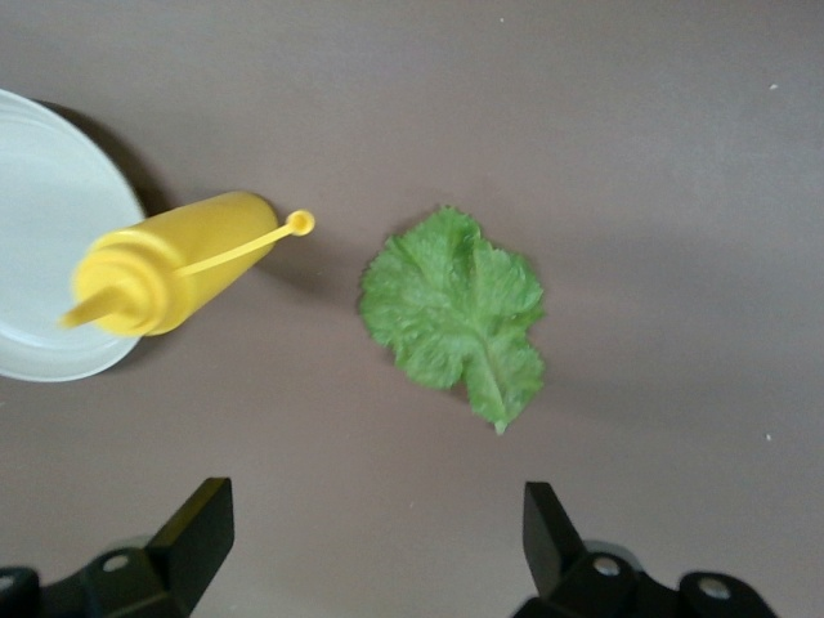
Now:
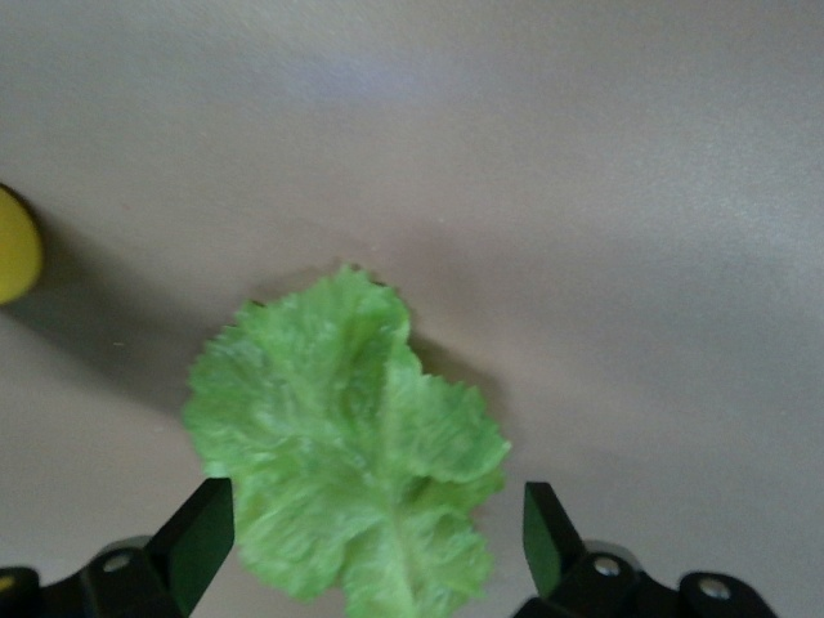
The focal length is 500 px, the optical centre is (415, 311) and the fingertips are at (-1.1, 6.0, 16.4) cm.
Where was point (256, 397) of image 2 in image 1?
[402, 287]
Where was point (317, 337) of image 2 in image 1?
[435, 244]
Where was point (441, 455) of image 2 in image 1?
[507, 296]
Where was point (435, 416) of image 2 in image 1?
[502, 272]
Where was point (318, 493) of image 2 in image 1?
[442, 336]
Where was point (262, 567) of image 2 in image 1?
[419, 378]
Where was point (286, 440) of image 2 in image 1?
[421, 309]
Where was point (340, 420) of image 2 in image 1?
[450, 290]
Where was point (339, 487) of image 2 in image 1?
[453, 330]
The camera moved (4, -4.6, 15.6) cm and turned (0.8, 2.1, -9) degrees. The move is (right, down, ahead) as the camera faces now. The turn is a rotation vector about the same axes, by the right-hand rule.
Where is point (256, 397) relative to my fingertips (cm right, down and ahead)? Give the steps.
In image 1: (402, 287)
Lens distortion: small
With the camera's turn undone = (402, 287) rotated by (-0.8, -2.1, 9) degrees = (387, 291)
Parallax in x = 387 - 256 = 131 px
Pixels from centre = 387 - 415 = -28 px
Depth = (focal length * move right - pixels from centre * move ahead) / parallax = (500 * 4 - (-28) * 15.6) / 131 = (2000 - (-436.8)) / 131 = 2436.8 / 131 = 18.6 cm
Right of the camera = (x - centre x) * depth / focal length = (256 - 415) * 18.6 / 500 = -5.9 cm
Down from the camera = (y - centre y) * depth / focal length = (397 - 311) * 18.6 / 500 = 3.2 cm
From the fingertips = (right, down, depth) - fingertips = (-5.9, 3.2, 18.6) - (-1.1, 6.0, 16.4) = (-4.8, -2.8, 2.2) cm
Between the fingers? no
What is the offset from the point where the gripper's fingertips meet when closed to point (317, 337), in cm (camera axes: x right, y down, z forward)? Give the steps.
In image 1: (435, 244)
Lens distortion: small
With the camera's turn undone = (435, 244) rotated by (-0.8, -2.1, 9) degrees = (426, 254)
Parallax in x = 426 - 317 = 109 px
Pixels from centre = 426 - 415 = 11 px
Depth = (focal length * move right - pixels from centre * move ahead) / parallax = (500 * 4 - 11 * 15.6) / 109 = (2000 - 171.6) / 109 = 1828.4 / 109 = 16.8 cm
Right of the camera = (x - centre x) * depth / focal length = (317 - 415) * 16.8 / 500 = -3.3 cm
Down from the camera = (y - centre y) * depth / focal length = (337 - 311) * 16.8 / 500 = 0.9 cm
From the fingertips = (right, down, depth) - fingertips = (-3.3, 0.9, 16.8) - (-1.1, 6.0, 16.4) = (-2.2, -5.1, 0.4) cm
Between the fingers? no
